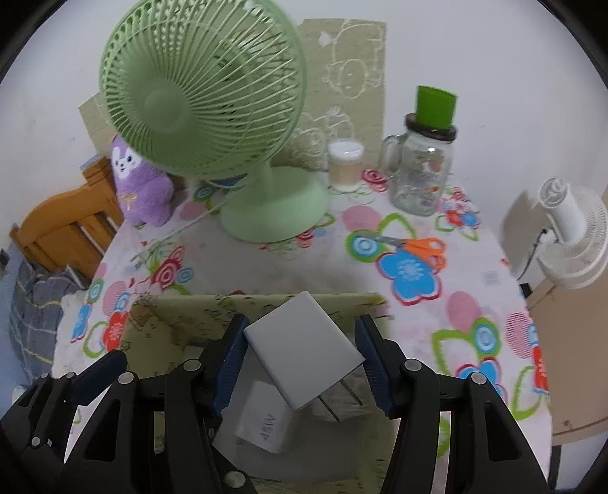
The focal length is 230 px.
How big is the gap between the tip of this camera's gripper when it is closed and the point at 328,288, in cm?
13.8

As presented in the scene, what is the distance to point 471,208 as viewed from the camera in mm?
327

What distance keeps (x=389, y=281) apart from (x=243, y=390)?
7.80 inches

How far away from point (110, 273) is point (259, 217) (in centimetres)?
29.9

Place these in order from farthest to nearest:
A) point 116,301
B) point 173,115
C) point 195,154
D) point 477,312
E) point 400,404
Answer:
point 116,301 > point 477,312 > point 195,154 > point 173,115 > point 400,404

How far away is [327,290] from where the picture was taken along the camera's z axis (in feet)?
0.863

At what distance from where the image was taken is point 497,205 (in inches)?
18.33

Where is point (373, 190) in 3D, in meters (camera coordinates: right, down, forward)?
(0.119, -0.116, 0.367)

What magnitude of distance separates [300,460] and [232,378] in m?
0.145

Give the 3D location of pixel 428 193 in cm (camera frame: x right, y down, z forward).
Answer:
(17.5, -9.2, 28.1)

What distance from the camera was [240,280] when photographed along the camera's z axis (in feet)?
0.930

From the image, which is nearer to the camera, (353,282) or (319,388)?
(319,388)

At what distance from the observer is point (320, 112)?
337mm

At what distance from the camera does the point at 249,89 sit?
0.430 feet

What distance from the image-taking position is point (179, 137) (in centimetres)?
15.9

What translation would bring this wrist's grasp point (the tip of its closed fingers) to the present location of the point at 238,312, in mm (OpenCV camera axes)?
(-46, 0, 29)

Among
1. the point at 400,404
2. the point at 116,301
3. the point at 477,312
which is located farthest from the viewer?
the point at 116,301

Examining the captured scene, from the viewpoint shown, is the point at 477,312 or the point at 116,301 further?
the point at 116,301

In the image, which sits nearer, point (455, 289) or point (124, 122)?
point (124, 122)

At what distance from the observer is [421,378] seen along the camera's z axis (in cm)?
6.6

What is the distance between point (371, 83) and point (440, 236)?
268 millimetres

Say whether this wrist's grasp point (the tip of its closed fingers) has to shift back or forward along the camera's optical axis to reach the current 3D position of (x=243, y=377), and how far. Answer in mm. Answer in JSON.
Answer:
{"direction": "forward", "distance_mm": 71}

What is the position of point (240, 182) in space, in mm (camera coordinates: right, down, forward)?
(-106, -132, 376)

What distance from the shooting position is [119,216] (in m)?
0.432

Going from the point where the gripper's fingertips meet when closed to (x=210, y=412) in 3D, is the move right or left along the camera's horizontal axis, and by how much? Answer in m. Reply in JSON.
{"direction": "left", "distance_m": 0.032}

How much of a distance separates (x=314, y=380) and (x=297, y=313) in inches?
1.30
